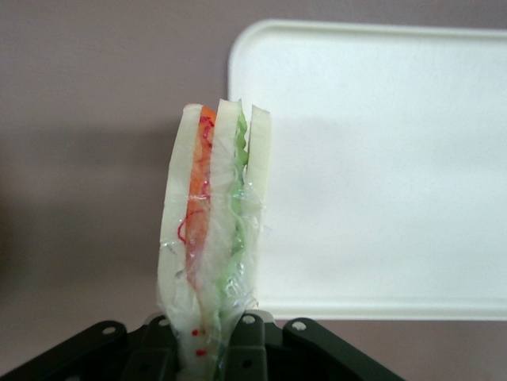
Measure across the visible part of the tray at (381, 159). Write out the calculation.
Physical span: about 28.7 cm
Edges: (367, 25), (367, 319)
Span in the image = 319 - 25 = 294 px
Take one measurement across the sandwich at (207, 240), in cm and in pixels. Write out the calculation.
Physical span: about 4.0 cm
Edges: (160, 235), (256, 246)
Span in the image = sqrt((256 - 160)^2 + (246 - 235)^2) = 97 px
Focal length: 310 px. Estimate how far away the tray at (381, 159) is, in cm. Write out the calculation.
Depth = focal length * physical span / span in the image = 310 * 28.7 / 294 = 30.3 cm
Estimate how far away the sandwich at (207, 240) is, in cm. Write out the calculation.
Depth = focal length * physical span / span in the image = 310 * 4.0 / 97 = 12.8 cm
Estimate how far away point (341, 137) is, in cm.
27.4
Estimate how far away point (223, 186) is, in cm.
13.3
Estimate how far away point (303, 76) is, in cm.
25.9
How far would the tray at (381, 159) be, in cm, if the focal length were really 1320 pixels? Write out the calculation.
Depth = focal length * physical span / span in the image = 1320 * 28.7 / 294 = 128.9 cm
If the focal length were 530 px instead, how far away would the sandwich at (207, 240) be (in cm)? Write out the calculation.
Depth = focal length * physical span / span in the image = 530 * 4.0 / 97 = 21.9 cm
